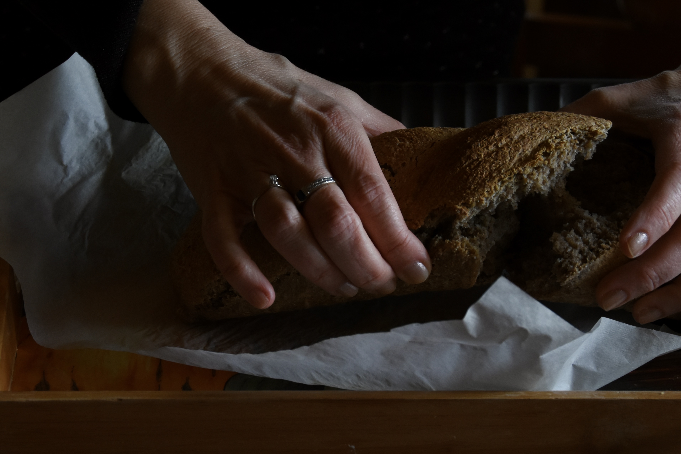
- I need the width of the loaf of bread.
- 0.093 m
